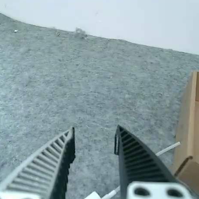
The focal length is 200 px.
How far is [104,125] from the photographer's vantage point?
241mm

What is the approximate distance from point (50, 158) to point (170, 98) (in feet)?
0.716

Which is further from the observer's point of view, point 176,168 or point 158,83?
point 158,83

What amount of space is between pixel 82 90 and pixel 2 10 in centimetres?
29.6

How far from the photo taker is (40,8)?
42.6 cm

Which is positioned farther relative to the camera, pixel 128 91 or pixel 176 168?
pixel 128 91

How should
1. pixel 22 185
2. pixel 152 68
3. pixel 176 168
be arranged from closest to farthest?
1. pixel 22 185
2. pixel 176 168
3. pixel 152 68

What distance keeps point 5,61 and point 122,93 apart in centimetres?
19.7

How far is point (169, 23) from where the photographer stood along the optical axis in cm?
41.2

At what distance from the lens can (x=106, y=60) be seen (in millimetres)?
325

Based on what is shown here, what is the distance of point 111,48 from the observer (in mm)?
347

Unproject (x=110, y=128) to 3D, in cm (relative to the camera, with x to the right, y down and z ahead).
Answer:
(1.3, 3.5, 23.8)

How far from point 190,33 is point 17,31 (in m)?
0.339

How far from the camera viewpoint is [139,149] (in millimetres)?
109

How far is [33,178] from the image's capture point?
8.4 centimetres

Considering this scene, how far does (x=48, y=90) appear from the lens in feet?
0.907

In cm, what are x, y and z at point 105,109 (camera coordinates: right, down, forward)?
(0.9, 1.4, 25.7)

